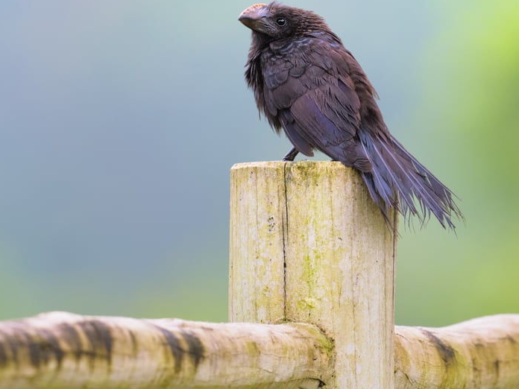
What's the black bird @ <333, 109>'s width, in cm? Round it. 10 cm.
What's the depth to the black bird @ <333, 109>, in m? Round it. 1.09 m.
